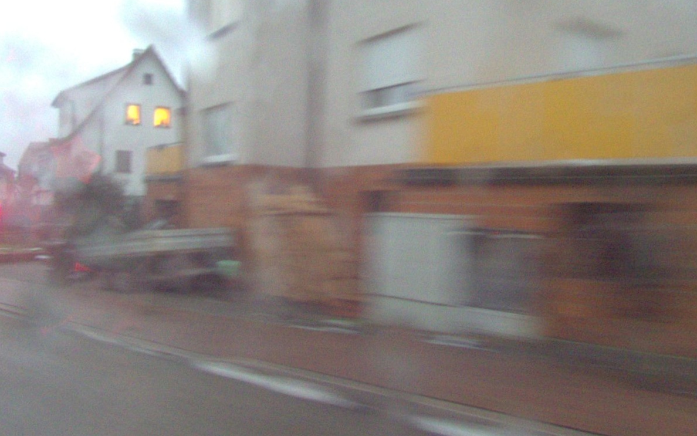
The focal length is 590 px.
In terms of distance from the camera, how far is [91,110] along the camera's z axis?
1141 inches

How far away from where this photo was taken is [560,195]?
6.36 metres

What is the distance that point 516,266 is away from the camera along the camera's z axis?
625 cm

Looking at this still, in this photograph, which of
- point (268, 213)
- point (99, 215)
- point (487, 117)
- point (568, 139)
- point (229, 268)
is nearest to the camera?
point (568, 139)

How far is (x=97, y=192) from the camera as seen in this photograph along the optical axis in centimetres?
1978

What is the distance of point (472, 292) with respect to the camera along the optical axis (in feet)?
21.5

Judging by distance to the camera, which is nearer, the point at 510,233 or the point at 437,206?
the point at 510,233

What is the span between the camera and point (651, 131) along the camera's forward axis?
600 cm

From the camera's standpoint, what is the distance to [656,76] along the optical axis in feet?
19.6

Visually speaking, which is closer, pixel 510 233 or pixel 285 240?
pixel 510 233

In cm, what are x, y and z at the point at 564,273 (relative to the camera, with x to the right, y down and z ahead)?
(227, 57, 643)

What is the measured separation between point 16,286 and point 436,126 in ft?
30.8

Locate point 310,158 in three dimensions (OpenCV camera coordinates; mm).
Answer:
(-775, -1154, 11680)

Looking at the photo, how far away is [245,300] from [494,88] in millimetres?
5431

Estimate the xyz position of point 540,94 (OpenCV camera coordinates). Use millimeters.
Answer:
(2105, -1333, 6652)

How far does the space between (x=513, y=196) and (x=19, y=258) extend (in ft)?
52.7

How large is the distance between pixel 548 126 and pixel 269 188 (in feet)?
19.1

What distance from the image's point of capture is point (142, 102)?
2824cm

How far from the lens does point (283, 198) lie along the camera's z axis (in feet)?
36.3

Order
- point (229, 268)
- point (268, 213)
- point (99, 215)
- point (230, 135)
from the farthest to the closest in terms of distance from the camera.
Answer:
point (99, 215) → point (230, 135) → point (268, 213) → point (229, 268)

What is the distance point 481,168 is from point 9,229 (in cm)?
2357

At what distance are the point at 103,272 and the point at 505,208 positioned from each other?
807 centimetres

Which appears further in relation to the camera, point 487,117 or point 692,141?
point 487,117
